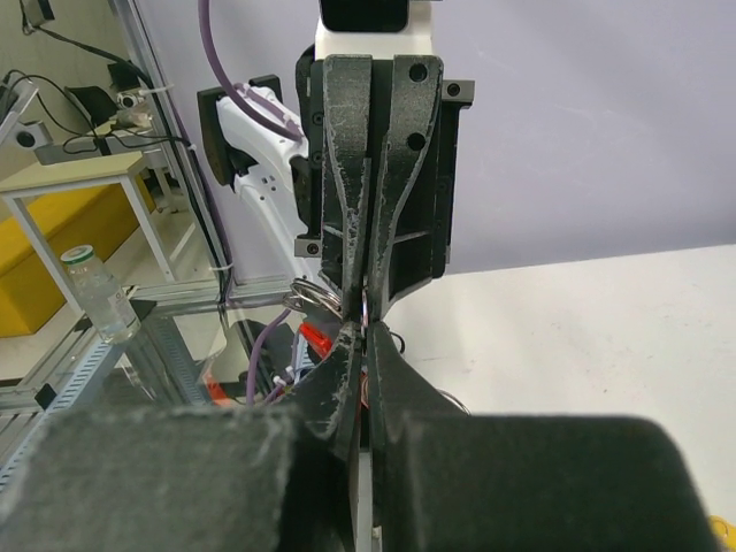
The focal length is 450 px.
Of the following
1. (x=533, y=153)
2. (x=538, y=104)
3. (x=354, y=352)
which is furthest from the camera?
(x=533, y=153)

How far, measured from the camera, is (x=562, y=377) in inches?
22.50

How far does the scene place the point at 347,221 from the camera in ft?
0.54

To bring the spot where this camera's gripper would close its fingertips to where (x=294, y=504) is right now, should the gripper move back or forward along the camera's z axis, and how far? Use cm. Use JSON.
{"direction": "back", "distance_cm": 11.1}

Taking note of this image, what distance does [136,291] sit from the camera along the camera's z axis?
0.89 meters

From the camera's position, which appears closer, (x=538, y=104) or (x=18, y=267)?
(x=538, y=104)

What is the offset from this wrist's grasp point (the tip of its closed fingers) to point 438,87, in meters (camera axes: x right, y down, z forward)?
(0.031, -0.098, 0.039)

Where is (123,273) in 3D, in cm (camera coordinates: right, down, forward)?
(-141.3, -3.5, 255.3)

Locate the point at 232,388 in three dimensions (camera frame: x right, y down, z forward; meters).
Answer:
(-0.317, 0.252, 1.033)

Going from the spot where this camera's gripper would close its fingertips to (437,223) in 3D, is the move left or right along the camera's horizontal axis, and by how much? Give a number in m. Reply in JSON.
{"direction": "right", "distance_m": 0.034}

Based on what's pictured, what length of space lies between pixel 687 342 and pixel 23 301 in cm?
261.2

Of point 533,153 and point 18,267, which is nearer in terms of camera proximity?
point 533,153

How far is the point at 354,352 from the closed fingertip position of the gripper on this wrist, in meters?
0.04

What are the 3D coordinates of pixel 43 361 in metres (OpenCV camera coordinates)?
(-0.549, 0.139, 0.744)

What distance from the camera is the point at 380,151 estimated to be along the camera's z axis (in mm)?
184

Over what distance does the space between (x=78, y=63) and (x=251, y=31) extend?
11.015ft

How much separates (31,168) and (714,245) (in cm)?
247.6

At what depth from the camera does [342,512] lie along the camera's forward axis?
0.203ft

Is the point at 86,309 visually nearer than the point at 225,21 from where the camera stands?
No

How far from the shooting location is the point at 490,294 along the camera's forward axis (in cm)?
73.6

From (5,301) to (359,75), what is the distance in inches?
101.04

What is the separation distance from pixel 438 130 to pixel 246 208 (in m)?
0.64

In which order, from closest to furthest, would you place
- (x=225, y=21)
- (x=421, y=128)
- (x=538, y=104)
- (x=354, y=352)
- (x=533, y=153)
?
(x=354, y=352) < (x=421, y=128) < (x=225, y=21) < (x=538, y=104) < (x=533, y=153)

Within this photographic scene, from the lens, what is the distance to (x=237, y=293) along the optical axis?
0.84 m

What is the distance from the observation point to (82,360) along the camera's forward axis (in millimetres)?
734

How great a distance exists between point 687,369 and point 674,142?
39.4 centimetres

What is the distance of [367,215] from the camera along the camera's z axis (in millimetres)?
167
